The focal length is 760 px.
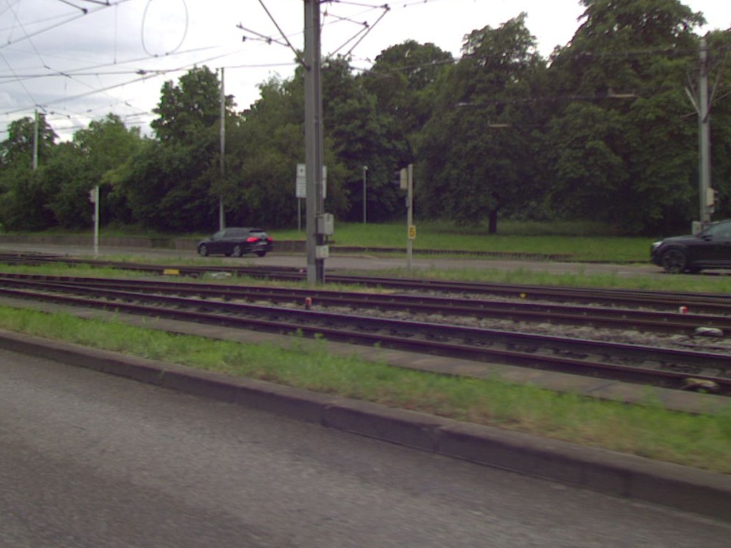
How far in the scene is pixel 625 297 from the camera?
15561mm

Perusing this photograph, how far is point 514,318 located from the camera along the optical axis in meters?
12.1

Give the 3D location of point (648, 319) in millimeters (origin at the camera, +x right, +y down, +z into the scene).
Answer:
(4507, 700, 12374)

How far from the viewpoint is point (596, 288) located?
18.5 m

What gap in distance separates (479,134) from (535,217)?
17.6m

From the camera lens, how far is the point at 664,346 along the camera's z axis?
979 cm

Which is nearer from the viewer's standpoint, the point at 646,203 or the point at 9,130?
the point at 646,203

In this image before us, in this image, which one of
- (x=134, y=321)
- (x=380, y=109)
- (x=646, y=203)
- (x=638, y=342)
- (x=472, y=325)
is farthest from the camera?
(x=380, y=109)

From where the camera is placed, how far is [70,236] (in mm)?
56775

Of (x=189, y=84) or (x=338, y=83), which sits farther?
(x=189, y=84)

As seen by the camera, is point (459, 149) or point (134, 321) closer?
point (134, 321)

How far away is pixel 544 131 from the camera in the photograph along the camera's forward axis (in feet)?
140

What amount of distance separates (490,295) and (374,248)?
20.6 meters

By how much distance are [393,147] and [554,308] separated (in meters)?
42.8

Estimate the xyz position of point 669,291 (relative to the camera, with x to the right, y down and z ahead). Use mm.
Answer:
(6876, 359, 17510)

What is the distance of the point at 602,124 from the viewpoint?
38.5 meters

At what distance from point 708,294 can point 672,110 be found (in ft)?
81.5

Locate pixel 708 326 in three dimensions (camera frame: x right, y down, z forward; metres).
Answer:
(4.60, 0.67, 10.43)

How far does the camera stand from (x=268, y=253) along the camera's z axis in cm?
3681

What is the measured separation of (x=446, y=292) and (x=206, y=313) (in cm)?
611

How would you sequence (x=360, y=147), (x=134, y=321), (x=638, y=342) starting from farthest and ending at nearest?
1. (x=360, y=147)
2. (x=134, y=321)
3. (x=638, y=342)

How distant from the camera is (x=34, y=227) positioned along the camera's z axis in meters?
60.9

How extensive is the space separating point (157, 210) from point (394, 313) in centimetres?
3902
